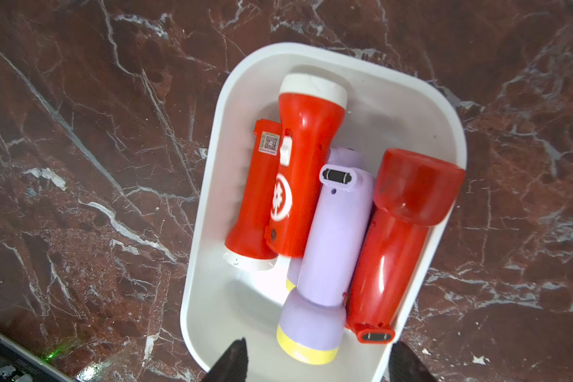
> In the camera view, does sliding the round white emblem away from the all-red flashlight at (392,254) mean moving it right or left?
left
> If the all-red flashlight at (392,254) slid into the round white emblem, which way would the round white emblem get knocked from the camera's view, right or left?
left
